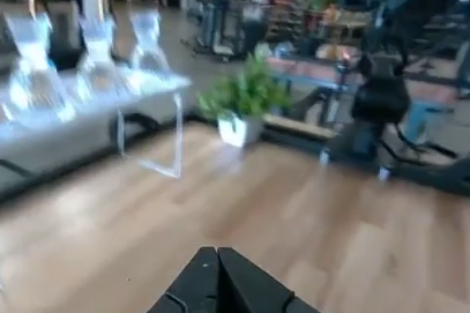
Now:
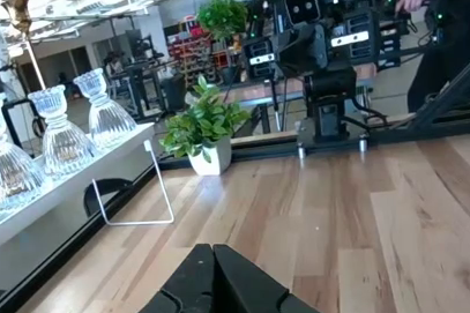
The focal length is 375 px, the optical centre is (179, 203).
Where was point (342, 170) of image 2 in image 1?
[352, 189]
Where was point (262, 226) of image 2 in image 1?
[250, 213]
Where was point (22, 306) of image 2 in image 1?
[18, 196]
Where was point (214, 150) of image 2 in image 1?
[243, 124]
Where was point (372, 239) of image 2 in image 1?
[334, 265]
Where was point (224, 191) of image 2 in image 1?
[238, 165]
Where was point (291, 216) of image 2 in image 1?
[280, 214]
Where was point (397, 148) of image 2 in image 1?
[414, 189]
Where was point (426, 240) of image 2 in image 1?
[378, 285]
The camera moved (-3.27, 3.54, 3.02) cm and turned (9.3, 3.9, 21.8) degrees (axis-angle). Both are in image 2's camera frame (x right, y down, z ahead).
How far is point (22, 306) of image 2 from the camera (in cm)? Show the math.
Match in image 1: (18, 196)
Lens distortion: small
With the camera's turn undone = (18, 196) rotated by (-9.3, -3.9, -21.8) degrees = (4, 326)
Parallax in y = 326 − 306 = 20 px
Pixels from centre = 326 − 203 = 123 px
Depth = (focal length × move down − pixels from centre × move ahead) ÷ parallax = (375 × 3.54 − 123 × 3.02) ÷ 20 = (1327.5 − 371.46) ÷ 20 = 956.04 ÷ 20 = 47.8 cm
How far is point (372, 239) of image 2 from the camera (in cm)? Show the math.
Match in image 1: (334, 265)
Lens distortion: small
With the camera's turn undone = (334, 265) rotated by (-9.3, -3.9, -21.8) degrees = (332, 267)
Parallax in x = 332 − 372 = -40 px
Pixels from centre = 332 − 179 = 153 px
Depth = (focal length × move right − pixels from centre × move ahead) ÷ parallax = (375 × (-3.27) − 153 × 3.02) ÷ (-40) = (-1226.25 − 462.06) ÷ (-40) = -1688.31 ÷ (-40) = 42.2 cm
